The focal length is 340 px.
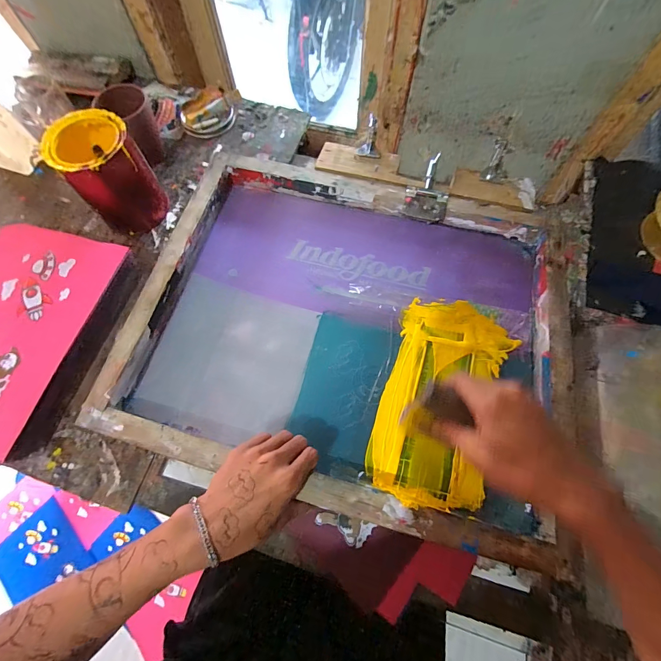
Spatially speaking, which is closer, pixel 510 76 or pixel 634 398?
pixel 634 398

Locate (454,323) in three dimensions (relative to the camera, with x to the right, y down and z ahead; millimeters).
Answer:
(170, -9, 472)

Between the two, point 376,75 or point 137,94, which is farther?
point 376,75

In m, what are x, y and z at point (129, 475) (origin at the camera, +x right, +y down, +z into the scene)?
(-0.256, 0.185, 0.429)

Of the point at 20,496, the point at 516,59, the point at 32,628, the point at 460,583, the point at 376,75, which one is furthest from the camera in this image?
the point at 20,496

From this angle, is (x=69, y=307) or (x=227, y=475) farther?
(x=69, y=307)

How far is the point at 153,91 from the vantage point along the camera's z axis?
637 mm

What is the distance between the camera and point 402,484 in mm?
390

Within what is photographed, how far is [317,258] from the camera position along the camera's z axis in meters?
0.52

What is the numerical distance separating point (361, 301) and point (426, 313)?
92 mm

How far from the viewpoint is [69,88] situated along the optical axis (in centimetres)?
59.8

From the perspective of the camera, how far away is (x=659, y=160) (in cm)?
62.3

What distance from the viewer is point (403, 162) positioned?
69.0 centimetres

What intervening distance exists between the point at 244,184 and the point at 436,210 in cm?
31.0

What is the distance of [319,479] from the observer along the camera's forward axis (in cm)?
36.0

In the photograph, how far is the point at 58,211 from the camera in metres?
0.59

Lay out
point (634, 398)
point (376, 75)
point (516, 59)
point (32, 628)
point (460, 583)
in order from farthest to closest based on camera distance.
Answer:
point (376, 75)
point (516, 59)
point (634, 398)
point (460, 583)
point (32, 628)

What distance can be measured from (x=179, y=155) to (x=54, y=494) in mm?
955

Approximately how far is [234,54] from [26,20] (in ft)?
4.12

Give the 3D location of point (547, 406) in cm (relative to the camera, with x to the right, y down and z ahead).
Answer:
(25.0, 8.8, 39.6)

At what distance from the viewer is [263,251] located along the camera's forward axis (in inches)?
20.61

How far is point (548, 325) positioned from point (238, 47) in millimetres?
1954

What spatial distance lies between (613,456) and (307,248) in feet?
1.60
